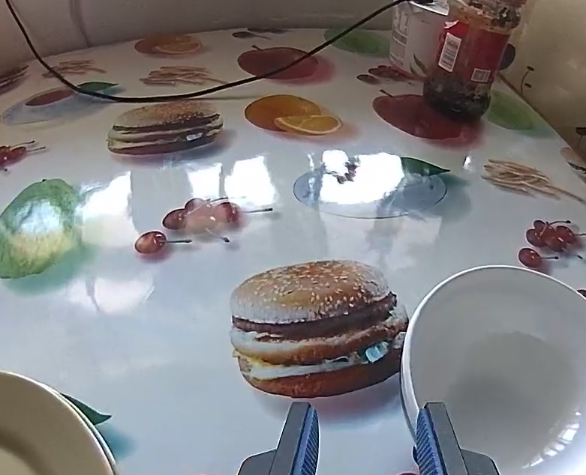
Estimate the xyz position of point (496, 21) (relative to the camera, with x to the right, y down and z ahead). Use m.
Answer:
(0.161, -0.188, 0.330)

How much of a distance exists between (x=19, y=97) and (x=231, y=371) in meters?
0.39

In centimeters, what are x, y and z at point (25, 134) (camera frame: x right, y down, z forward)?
(-24.0, -9.8, 35.4)

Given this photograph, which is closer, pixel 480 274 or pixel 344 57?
pixel 480 274

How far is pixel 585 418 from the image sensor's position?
15.9 cm

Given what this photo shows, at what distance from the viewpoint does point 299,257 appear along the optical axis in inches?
10.59

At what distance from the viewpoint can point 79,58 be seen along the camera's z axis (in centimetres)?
46.6

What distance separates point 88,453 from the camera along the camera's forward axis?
15.0 centimetres

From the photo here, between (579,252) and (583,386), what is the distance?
0.16m

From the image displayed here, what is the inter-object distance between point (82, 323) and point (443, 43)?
0.36 m

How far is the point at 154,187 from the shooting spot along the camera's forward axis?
1.005 feet

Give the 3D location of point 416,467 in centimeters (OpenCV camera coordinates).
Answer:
(5.4, 10.4, 18.4)

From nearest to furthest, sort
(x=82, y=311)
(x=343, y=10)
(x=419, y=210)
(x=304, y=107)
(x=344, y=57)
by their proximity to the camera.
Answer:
1. (x=82, y=311)
2. (x=419, y=210)
3. (x=304, y=107)
4. (x=344, y=57)
5. (x=343, y=10)

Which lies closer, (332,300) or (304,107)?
(332,300)

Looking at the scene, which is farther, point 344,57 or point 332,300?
point 344,57

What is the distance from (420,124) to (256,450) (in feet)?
1.02

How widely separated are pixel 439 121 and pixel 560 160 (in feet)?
0.40

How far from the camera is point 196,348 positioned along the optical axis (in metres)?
0.22

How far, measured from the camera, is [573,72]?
46.2 cm

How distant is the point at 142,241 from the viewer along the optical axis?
0.27 meters

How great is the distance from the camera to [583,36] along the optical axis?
0.43 m

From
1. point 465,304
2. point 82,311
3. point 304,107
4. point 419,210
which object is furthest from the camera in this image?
point 304,107

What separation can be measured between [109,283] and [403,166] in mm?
224
